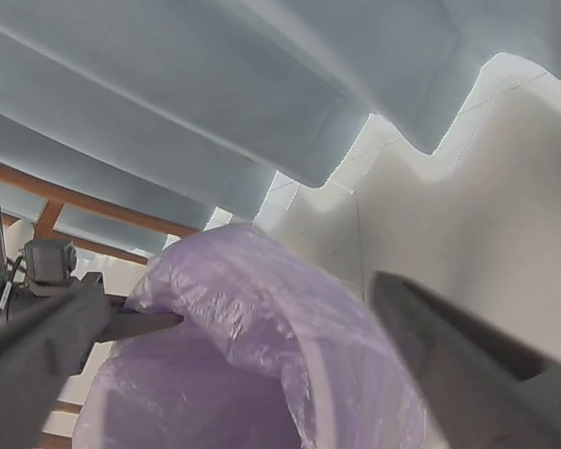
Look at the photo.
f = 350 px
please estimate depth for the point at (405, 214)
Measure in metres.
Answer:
0.530 m.
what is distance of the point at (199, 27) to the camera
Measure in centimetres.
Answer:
36.1 cm.
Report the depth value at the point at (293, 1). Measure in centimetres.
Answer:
26.2 cm.
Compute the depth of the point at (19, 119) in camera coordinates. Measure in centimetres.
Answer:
40.9 cm.
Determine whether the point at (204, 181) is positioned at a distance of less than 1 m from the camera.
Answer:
Yep.
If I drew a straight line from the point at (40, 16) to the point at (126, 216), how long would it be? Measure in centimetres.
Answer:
41.8 cm.
